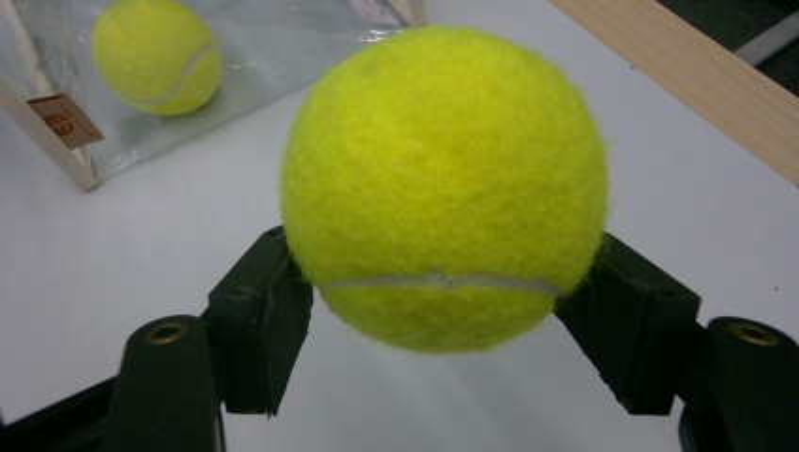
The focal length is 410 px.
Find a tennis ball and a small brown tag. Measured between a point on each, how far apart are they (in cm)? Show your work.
Tennis ball: at (445, 174), depth ≈ 5.9 cm
Small brown tag: at (57, 108), depth ≈ 20.6 cm
Difference in the image plane ≈ 18.8 cm
Depth difference = 20.6 - 5.9 = 14.7 cm
Straight-line distance = √(difference in the image plane² + depth difference²) = √(18.8² + 14.7²) = 23.9 cm
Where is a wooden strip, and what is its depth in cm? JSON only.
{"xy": [747, 106], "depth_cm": 29.2}
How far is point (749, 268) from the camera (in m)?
0.223
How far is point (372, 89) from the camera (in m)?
0.064
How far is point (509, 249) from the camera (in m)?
0.062
